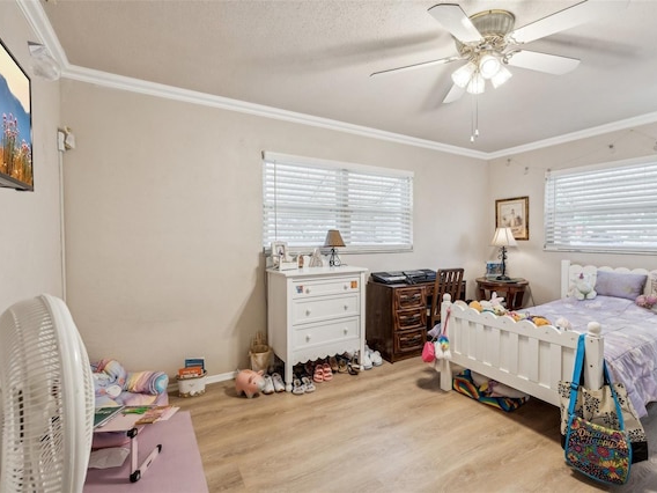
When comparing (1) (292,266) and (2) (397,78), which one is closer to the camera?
(2) (397,78)

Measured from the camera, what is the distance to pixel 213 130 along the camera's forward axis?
9.22 feet

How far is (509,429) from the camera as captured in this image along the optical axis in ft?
6.80

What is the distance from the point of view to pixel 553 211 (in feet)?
12.4

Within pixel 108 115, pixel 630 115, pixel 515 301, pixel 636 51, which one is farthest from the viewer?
pixel 515 301

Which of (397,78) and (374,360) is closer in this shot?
(397,78)

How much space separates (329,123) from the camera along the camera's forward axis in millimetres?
3291

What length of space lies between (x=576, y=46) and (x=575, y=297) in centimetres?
239

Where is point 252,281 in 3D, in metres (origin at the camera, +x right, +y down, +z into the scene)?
(-0.69, 0.32, 3.00)

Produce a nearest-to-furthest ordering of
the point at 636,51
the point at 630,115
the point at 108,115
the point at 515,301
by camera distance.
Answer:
the point at 636,51
the point at 108,115
the point at 630,115
the point at 515,301

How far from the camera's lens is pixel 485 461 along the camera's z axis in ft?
5.87

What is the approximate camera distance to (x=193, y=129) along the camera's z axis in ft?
8.99

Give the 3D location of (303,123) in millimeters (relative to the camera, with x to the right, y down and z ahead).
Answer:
(-239, -1211, 3191)

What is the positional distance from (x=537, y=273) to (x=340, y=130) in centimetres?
297

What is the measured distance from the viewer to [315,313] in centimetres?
279

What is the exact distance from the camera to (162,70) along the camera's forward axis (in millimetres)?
2356

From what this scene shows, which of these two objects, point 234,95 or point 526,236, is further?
point 526,236

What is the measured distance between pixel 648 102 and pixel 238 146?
11.9 ft

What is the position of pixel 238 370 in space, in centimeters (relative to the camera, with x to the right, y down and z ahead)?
(-79, 111, 291)

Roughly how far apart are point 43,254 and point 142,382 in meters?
1.10

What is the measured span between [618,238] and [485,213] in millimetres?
1548

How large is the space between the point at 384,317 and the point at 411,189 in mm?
1570

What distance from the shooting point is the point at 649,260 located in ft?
9.96
